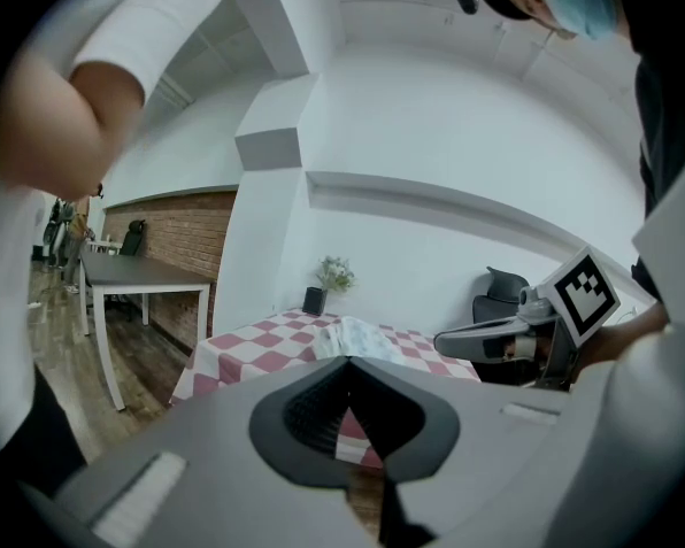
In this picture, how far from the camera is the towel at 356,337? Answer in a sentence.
Its depth is about 37.1 cm.
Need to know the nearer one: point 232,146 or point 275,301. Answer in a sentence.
Pretty sure it's point 275,301.
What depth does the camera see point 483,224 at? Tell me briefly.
Close to 80.2 cm.
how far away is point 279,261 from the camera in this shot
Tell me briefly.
Somewhere near 80.9 cm.
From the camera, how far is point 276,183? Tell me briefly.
Roughly 83.4 cm from the viewpoint.
